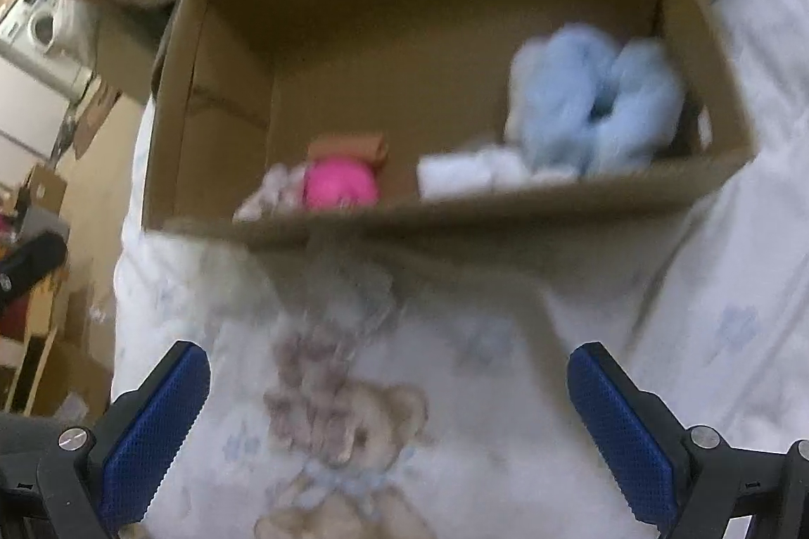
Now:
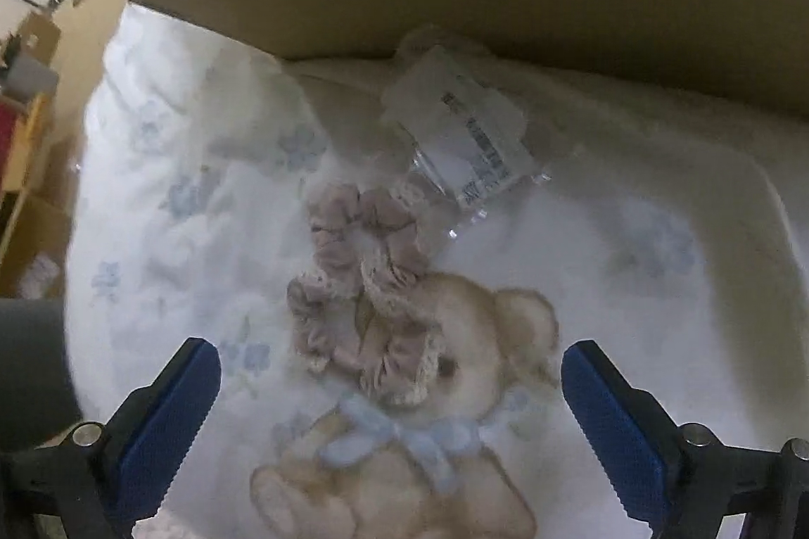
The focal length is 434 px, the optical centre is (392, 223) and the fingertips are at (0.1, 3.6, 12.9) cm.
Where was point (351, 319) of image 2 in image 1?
[304, 413]
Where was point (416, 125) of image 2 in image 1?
[324, 291]
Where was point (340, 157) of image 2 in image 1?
[288, 314]
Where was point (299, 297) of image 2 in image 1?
[271, 401]
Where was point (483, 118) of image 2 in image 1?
[362, 281]
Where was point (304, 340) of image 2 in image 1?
[277, 429]
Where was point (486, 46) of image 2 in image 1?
[363, 230]
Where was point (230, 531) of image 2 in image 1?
out of view
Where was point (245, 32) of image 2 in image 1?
[219, 240]
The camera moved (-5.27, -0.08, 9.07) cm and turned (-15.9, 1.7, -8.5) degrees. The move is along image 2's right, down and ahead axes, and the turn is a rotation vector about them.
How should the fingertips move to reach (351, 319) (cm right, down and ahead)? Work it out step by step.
In image 1: (304, 413)
Lens distortion: too large to triangulate
Estimated depth: about 15.3 cm
Right of the camera = (x - centre x) * depth / focal length = (351 - 392) * 15.3 / 434 = -1.4 cm
Down from the camera = (y - centre y) * depth / focal length = (319 - 223) * 15.3 / 434 = 3.4 cm
Offset = (right, down, depth) - fingertips = (-1.4, 3.4, 15.3) - (0.1, 3.6, 12.9) = (-1.5, -0.2, 2.4) cm
Between the fingers? no
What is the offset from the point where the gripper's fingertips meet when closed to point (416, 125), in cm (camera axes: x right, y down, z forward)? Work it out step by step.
In image 1: (324, 291)
Lens distortion: small
Without the rotation = (324, 291) rotated by (15.9, -1.7, 8.5) degrees = (310, 158)
Shift in x = 310 - 416 = -106 px
Pixels from centre = 310 - 392 = -82 px
Depth = (focal length * move right - pixels from centre * move ahead) / shift = (434 * (-5.27) - (-82) * 9.07) / (-106) = (-2287.18 - (-743.74)) / (-106) = -1543.44 / (-106) = 14.6 cm
Right of the camera = (x - centre x) * depth / focal length = (416 - 392) * 14.6 / 434 = 0.8 cm
Down from the camera = (y - centre y) * depth / focal length = (125 - 223) * 14.6 / 434 = -3.3 cm
Offset = (right, down, depth) - fingertips = (0.8, -3.3, 14.6) - (0.1, 3.6, 12.9) = (0.7, -6.9, 1.7) cm
Between the fingers? no
